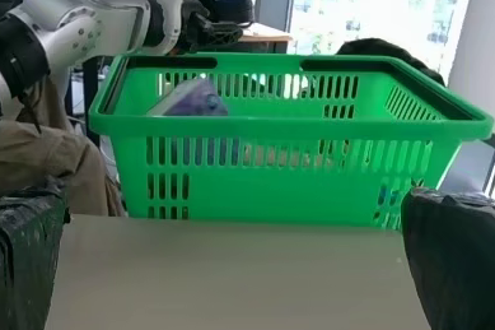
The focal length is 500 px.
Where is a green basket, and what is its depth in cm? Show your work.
Pixel: (222, 171)
Edge pixels: (97, 131), (460, 145)
Apparent span = √((460 - 97)² + (145 - 131)²) = 363 px
True span ≈ 33.6 cm
Depth = focal length · true span / apparent span = 500 · 33.6 / 363 = 46.3 cm
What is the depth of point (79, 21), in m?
0.390
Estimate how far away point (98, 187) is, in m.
0.855
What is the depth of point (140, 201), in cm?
51.6
